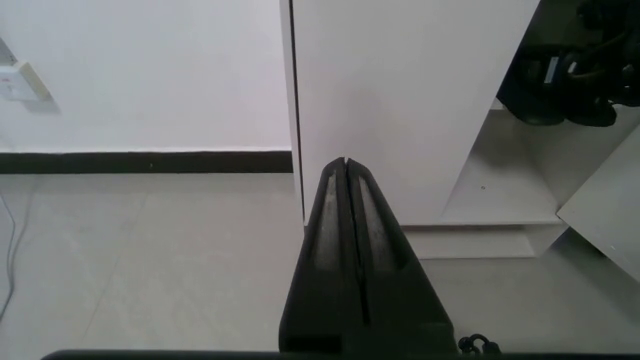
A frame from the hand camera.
Q: Give me the depth of the spot at pixel (607, 283). Reply in plain English.
A: Somewhere near 0.552 m.
Q: How much distance separates the camera from the spot at pixel (562, 153)? Reply in plain English.
A: It's about 0.486 m away.
Q: Depth estimate for the spot at pixel (468, 103), please. Reply in plain English.
A: 0.332 m.
Q: Please tell me the depth of the spot at pixel (175, 283) as seen from the camera. Reply in plain English.
A: 0.546 m.
Q: Please compute the straight-line distance between the spot at pixel (175, 283) and the spot at pixel (562, 153). Reply in plain English.
A: Estimated: 0.652 m.
Q: Report the point-to-point distance between the spot at pixel (185, 120) and the spot at pixel (607, 283). Reply in plain English.
A: Estimated: 0.806 m.
Q: Which lies at a shorter distance from the camera: the spot at pixel (185, 120) or the spot at pixel (172, 23)? Reply in plain English.
A: The spot at pixel (172, 23) is closer.
